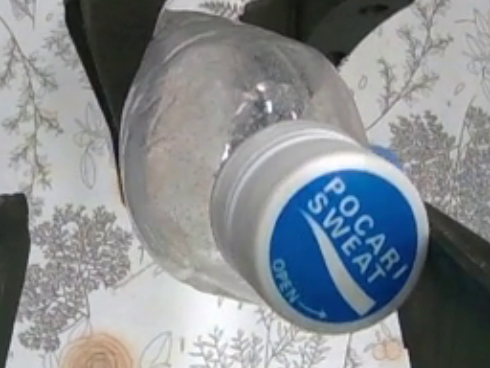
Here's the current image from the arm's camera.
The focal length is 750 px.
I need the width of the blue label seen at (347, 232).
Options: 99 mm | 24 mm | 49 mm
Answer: 24 mm
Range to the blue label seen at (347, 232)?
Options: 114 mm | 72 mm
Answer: 114 mm
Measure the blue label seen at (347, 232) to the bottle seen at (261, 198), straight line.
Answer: 14 mm
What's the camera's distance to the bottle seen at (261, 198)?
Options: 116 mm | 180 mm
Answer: 116 mm
